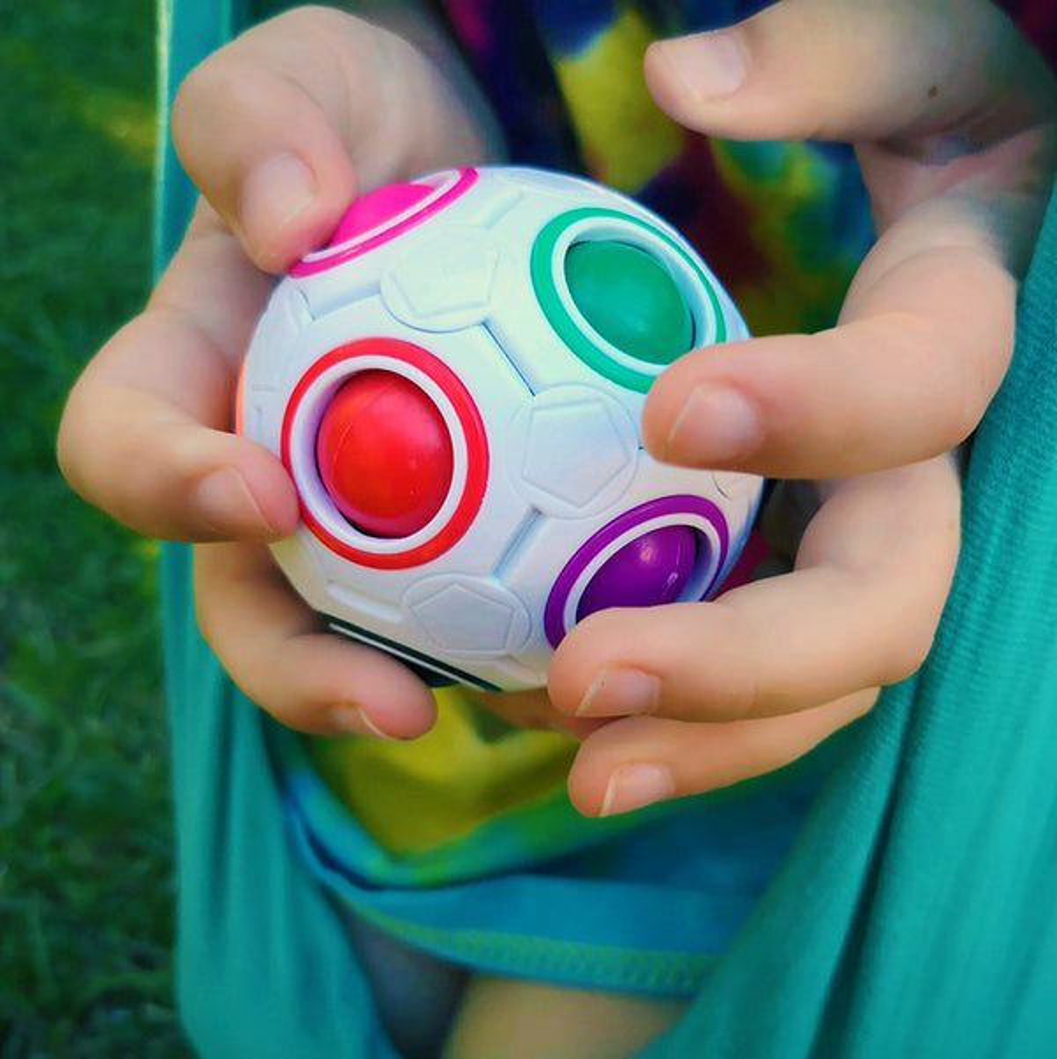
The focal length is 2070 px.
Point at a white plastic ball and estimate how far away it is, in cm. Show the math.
Location: (488, 420)
Edges: (488, 170), (492, 688)
Apparent size = sqrt((492 - 488)^2 + (688 - 170)^2) = 518 px
Physical size ≈ 6.6 cm
Depth = focal length * physical size / apparent size = 2070 * 6.6 / 518 = 26.4 cm
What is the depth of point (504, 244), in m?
0.263
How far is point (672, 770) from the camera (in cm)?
26.5
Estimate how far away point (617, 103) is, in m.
0.346
